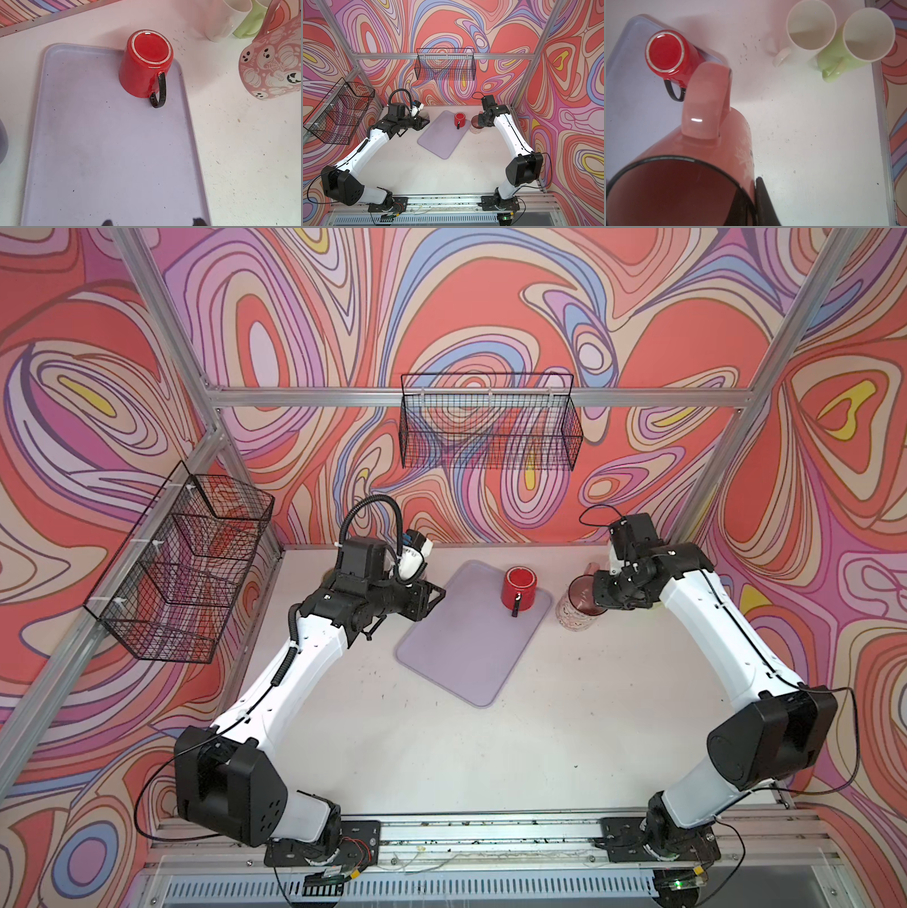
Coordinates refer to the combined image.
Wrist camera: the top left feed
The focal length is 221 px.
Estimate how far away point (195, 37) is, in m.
0.552
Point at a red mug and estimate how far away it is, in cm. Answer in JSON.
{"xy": [146, 64], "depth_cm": 35.6}
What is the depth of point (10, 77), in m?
0.374
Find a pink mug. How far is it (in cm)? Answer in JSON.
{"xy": [287, 60], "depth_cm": 27.3}
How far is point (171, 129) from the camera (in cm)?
41.3
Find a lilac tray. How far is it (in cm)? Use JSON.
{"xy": [109, 170], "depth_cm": 35.0}
